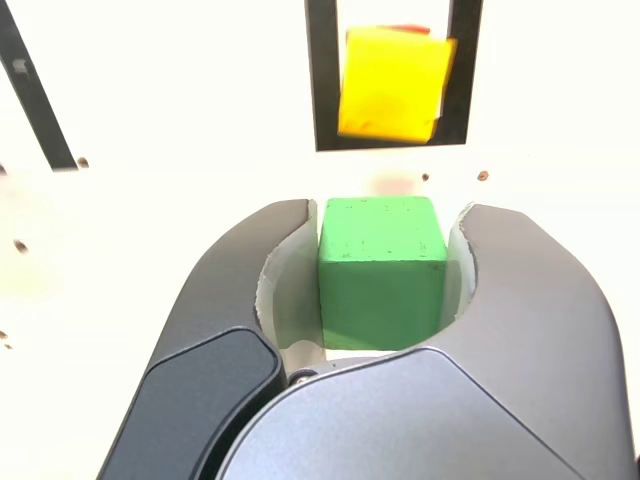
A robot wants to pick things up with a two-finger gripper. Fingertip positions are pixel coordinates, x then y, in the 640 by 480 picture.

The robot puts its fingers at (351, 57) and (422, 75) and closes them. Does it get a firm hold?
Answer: No

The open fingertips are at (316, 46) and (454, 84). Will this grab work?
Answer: Yes

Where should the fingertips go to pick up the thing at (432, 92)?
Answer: [[318, 72], [451, 84]]

